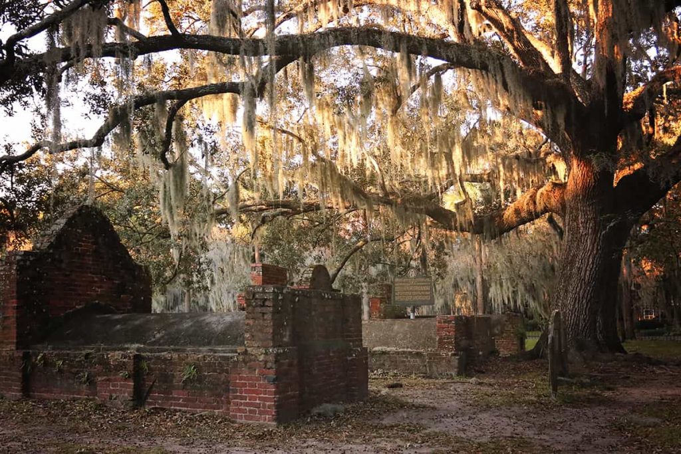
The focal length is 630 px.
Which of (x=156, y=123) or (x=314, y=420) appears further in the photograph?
(x=156, y=123)

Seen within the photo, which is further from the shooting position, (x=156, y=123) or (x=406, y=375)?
(x=406, y=375)

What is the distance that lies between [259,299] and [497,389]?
18.2ft

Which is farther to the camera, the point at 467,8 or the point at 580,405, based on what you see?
the point at 467,8

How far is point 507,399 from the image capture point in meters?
9.98

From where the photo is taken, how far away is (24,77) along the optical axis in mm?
7176

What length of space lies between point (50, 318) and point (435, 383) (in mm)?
7083

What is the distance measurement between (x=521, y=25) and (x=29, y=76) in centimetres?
1111

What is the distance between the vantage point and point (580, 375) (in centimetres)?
1178

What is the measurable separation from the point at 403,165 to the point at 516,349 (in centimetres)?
595

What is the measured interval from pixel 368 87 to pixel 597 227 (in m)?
5.82

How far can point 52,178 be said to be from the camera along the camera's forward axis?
904 centimetres

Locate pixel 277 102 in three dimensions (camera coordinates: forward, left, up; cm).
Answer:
(1600, 160, 317)

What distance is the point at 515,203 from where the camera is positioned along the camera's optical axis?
628 inches

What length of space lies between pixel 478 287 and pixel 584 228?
1303 cm

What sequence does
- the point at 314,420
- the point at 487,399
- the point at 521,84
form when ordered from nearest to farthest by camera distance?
1. the point at 314,420
2. the point at 487,399
3. the point at 521,84

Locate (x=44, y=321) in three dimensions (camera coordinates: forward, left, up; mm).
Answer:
(10094, 4770, -1520)

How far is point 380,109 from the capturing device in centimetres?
1455

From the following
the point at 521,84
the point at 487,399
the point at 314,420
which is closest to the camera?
the point at 314,420

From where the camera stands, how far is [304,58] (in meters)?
11.1

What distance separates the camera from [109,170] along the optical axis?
66.1ft

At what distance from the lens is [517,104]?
41.4 ft

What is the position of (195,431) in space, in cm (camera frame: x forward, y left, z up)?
(742, 171, -242)
